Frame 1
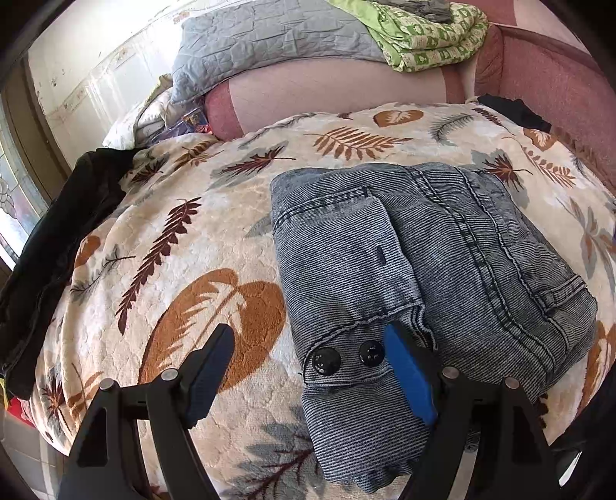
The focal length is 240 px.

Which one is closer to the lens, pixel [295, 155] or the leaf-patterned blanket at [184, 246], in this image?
The leaf-patterned blanket at [184, 246].
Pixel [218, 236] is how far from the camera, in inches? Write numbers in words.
Ten inches.
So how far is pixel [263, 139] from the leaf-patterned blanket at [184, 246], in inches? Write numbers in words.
Twelve inches.
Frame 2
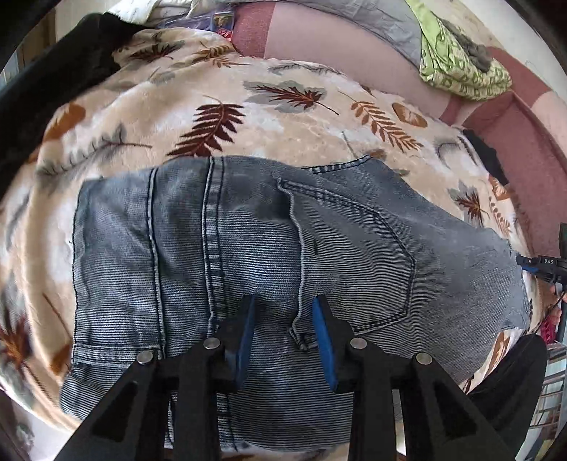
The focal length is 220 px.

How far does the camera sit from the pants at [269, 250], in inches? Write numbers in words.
Five inches.
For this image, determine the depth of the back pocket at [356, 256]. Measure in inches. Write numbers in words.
Six inches.
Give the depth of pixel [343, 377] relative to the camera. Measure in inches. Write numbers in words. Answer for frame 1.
Four inches.
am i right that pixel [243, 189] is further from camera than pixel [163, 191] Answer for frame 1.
No.
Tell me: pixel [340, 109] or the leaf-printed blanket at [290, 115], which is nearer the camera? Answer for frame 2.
The leaf-printed blanket at [290, 115].
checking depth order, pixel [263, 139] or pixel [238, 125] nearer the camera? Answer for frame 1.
Pixel [263, 139].
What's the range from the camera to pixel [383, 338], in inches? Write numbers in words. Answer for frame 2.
Five inches.
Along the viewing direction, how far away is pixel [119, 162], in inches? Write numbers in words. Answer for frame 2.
Six inches.
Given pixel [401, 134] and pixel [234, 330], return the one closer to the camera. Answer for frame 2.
Pixel [234, 330].
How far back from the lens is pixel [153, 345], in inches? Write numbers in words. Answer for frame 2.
Three inches.
